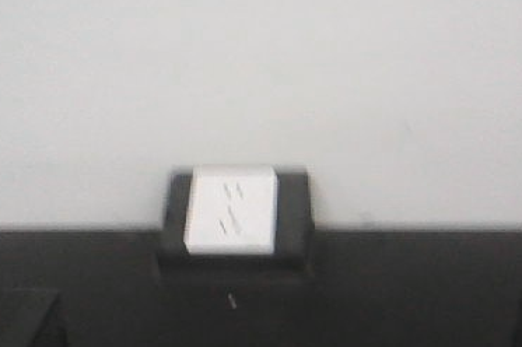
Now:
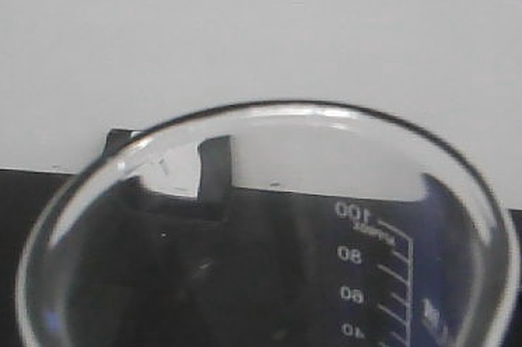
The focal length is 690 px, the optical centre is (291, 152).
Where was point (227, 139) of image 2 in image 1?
moved
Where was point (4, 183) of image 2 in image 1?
[62, 248]
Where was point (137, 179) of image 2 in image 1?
moved
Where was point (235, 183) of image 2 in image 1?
moved
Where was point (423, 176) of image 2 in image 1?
moved
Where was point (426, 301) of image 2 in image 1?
out of view
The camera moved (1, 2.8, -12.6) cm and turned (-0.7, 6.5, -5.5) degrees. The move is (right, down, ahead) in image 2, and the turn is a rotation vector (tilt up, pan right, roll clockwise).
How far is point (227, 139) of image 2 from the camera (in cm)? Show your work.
In image 1: it moved, so can't triangulate
Depth by eye ~ 11.8 cm
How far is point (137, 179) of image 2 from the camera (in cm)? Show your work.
In image 1: it moved, so can't triangulate
Depth by eye ~ 11.8 cm
